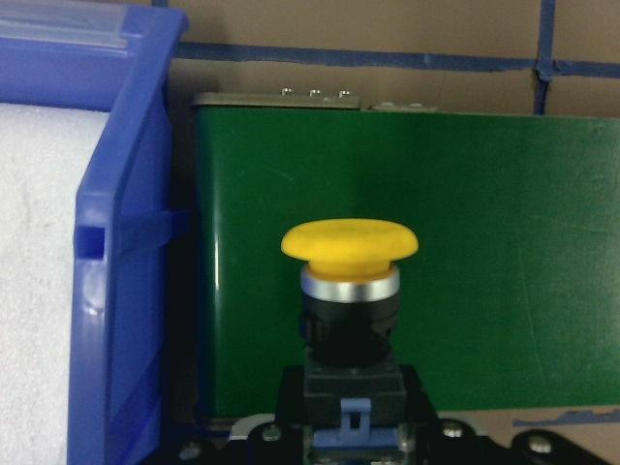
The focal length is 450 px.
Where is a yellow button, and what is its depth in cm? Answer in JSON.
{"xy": [352, 249], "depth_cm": 12.4}
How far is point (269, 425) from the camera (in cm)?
11.5
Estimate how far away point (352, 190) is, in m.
0.218
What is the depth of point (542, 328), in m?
0.232
